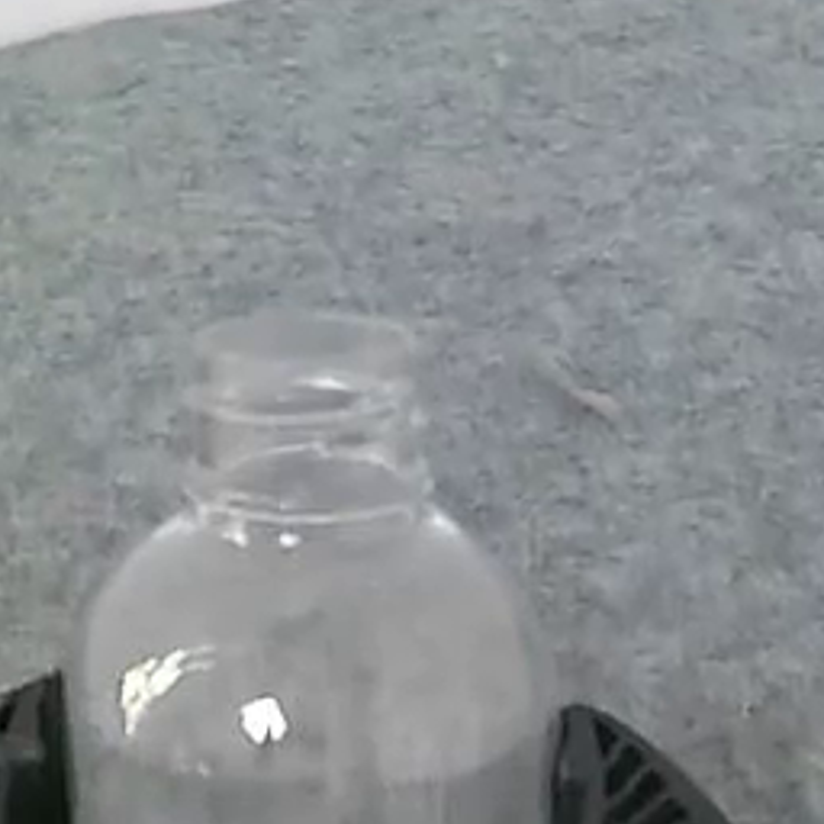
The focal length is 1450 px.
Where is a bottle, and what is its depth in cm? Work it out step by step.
Location: (358, 754)
Endpoints: (75, 766), (545, 760)
Size in the image = √((545 − 75)² + (766 − 760)²) = 470 px
True size ≈ 4.2 cm
Distance from the camera = focal length × true size ÷ size in the image = 1450 × 4.2 ÷ 470 = 13.0 cm
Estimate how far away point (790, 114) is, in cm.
42.8
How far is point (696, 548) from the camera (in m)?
0.312
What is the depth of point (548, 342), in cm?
36.1
